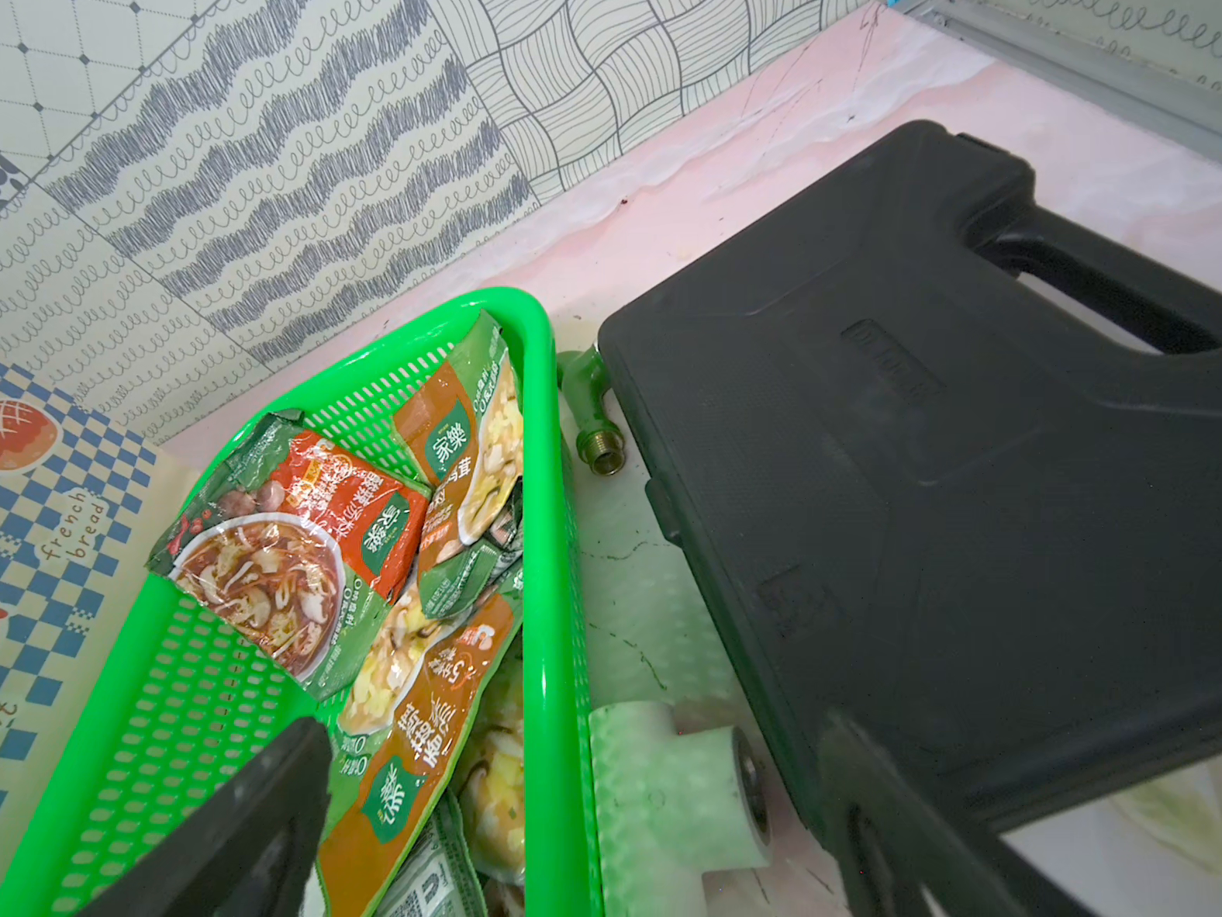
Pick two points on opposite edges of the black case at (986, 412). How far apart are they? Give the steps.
Actual size ~ 24.5 cm
Edges: (883, 138), (1127, 786)
Apparent size = sqrt((1127 - 883)**2 + (786 - 138)**2) = 692 px
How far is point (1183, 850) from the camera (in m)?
0.141
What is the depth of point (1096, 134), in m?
0.271
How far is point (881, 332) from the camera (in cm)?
19.4
